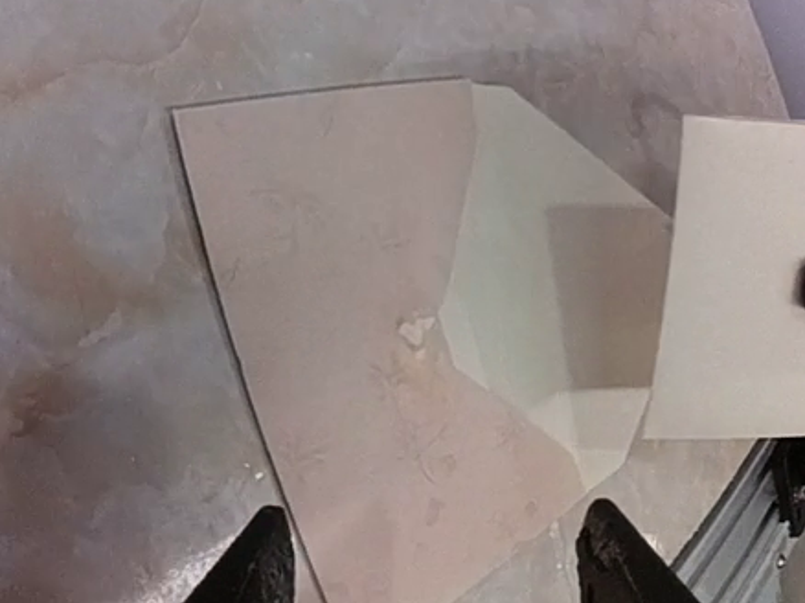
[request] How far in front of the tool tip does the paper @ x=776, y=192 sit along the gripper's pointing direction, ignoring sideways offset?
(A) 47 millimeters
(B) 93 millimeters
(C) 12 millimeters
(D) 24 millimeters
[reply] (B)
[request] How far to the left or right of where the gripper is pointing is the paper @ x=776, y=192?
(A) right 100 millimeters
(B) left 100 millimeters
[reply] (A)
